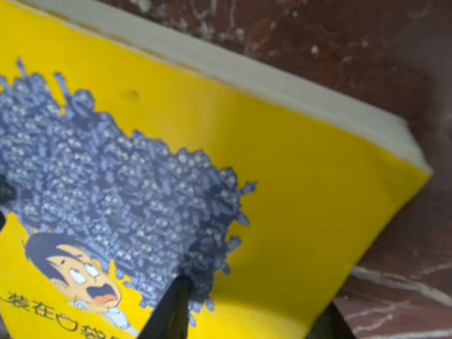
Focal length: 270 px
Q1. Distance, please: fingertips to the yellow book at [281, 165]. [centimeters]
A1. 5.6cm from the fingertips.

